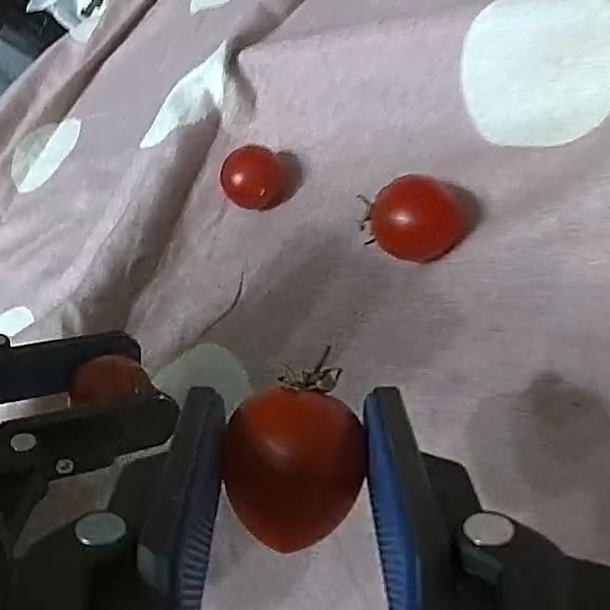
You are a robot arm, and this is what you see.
**I'm about to grab the red tomato near x=252, y=174. How wide is it?
[a] 4 cm
[b] 6 cm
[c] 3 cm**
c

